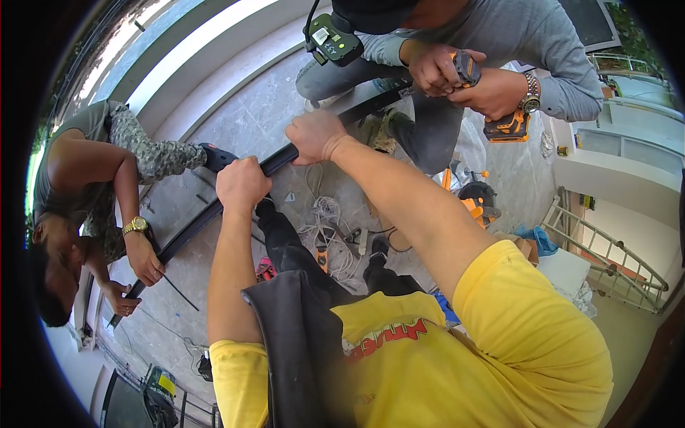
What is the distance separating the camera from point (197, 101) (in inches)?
26.82

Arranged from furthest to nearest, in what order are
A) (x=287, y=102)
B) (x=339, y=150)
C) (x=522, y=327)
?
(x=287, y=102), (x=339, y=150), (x=522, y=327)

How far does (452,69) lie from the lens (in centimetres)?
25.1

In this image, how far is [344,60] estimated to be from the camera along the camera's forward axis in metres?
0.23

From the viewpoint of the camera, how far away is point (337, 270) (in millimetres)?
1166

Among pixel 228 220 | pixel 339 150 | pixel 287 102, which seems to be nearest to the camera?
pixel 228 220

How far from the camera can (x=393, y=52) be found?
1.178 feet

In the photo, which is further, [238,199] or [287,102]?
[287,102]

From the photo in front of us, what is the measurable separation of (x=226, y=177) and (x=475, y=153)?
1.39 meters

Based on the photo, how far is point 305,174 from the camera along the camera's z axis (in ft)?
3.31

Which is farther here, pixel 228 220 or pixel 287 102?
pixel 287 102

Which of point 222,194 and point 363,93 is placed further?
point 363,93

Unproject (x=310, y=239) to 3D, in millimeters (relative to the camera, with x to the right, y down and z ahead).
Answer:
(-259, 111, 1081)

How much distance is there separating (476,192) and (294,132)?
33.92 inches

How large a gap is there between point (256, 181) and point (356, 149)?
0.18m

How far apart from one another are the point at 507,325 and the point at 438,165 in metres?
0.61

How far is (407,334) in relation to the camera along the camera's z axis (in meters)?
0.29

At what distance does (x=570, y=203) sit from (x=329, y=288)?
296.9 cm

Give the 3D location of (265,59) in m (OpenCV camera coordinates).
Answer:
(-0.430, -0.709, 0.724)

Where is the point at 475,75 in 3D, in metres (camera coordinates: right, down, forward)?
(0.184, -0.229, 0.261)

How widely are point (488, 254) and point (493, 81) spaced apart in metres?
0.28

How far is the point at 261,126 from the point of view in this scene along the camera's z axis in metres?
0.88

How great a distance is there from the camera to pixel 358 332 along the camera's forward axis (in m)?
0.36
